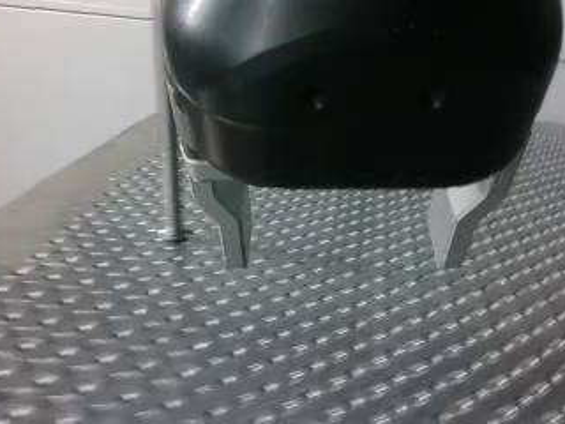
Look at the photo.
I need to know: is the spot at pixel (92, 25) nearer the camera than the spot at pixel (451, 331) is? (Y/N)
=> N
What depth does the camera see the spot at pixel (214, 320) at?
=> Approx. 0.293m
What's the straight distance from the spot at pixel (15, 232) over to the spot at pixel (23, 257)?
=> Approx. 0.036m
Would you say the spot at pixel (129, 121) is behind the spot at pixel (318, 234), depth-wise, from the camera's view? (Y/N)
=> Y
At what distance from the camera does the spot at pixel (23, 257) appear?
=> Approx. 0.340m
What is the depth value of the spot at pixel (15, 232)?
=> Approx. 0.367m
